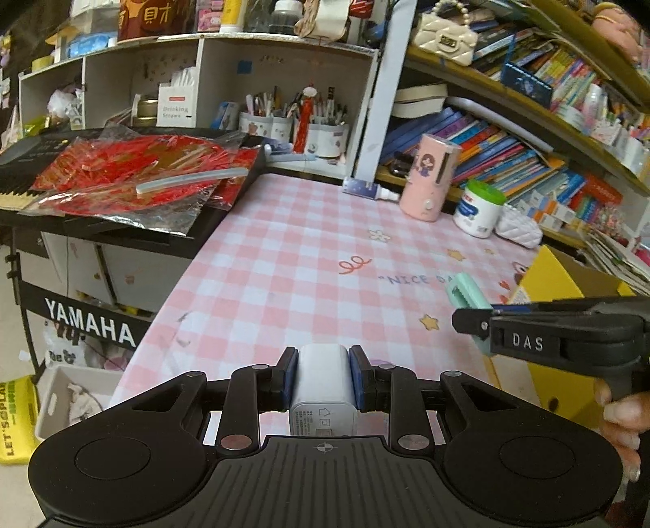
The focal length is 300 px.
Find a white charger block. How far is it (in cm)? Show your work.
Position in the image: (324, 386)
Edges: (293, 390), (353, 390)
Apparent span = 353 - 293 = 60 px
True span ≈ 2.2 cm
Depth = focal length · true span / apparent span = 300 · 2.2 / 60 = 11.0 cm
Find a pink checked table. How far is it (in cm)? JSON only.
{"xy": [284, 260], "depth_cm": 39.2}
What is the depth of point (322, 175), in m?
0.70
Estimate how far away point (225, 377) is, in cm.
24.6
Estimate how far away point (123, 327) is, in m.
0.70
